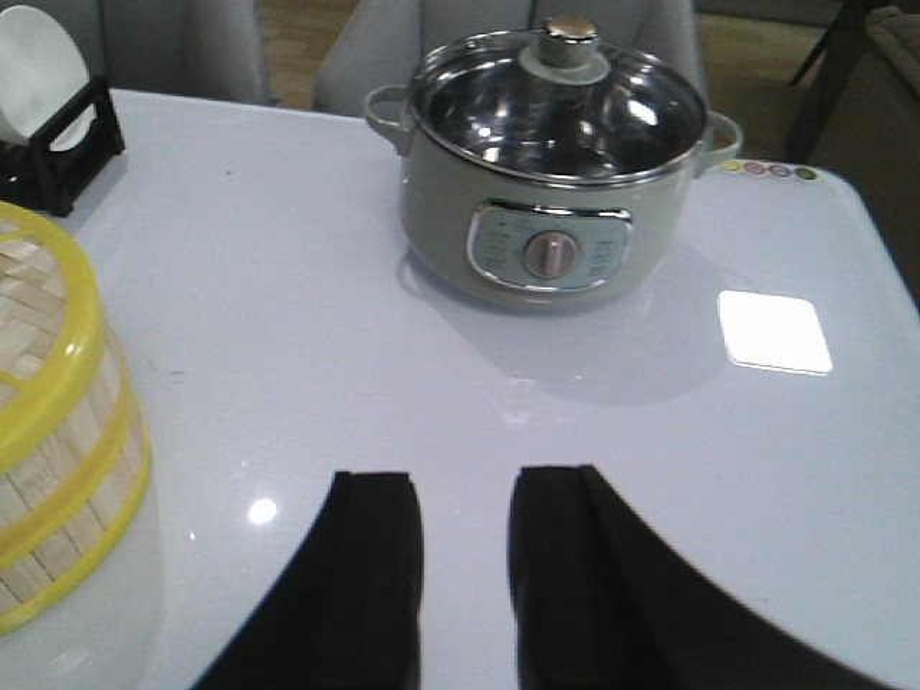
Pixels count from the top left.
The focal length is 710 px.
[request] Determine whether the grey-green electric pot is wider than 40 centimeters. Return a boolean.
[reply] false
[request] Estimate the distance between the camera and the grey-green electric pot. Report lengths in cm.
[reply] about 50 centimeters
